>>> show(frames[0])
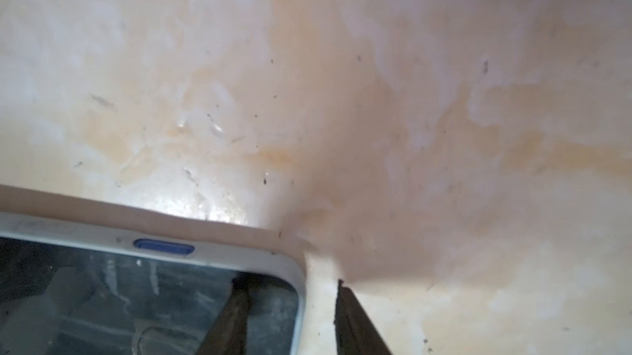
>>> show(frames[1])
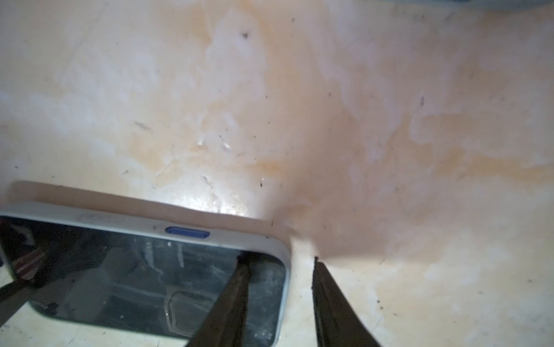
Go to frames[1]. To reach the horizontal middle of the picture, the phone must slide right.
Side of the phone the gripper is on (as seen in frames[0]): right
